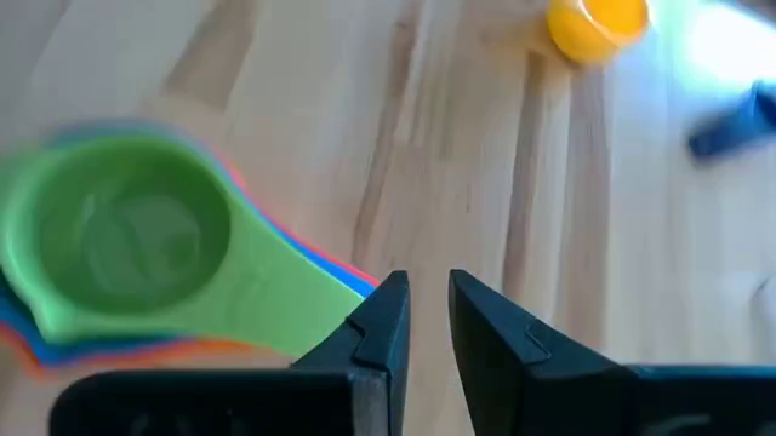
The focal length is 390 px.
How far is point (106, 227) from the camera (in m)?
0.150
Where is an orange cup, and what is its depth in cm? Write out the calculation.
Location: (597, 26)
Endpoints: (549, 31), (644, 31)
Span in the image = 644 - 549 = 95 px
Physical span ~ 6.8 cm
Distance from the camera = focal length * physical span / span in the image = 390 * 6.8 / 95 = 27.9 cm
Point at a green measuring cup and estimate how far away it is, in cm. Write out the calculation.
Location: (125, 206)
Endpoints: (175, 331), (186, 145)
Span in the image = sqrt((186 - 175)**2 + (331 - 145)**2) = 186 px
Physical span ~ 6.6 cm
Distance from the camera = focal length * physical span / span in the image = 390 * 6.6 / 186 = 13.8 cm
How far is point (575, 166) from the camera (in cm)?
29.1
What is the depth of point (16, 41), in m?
0.182
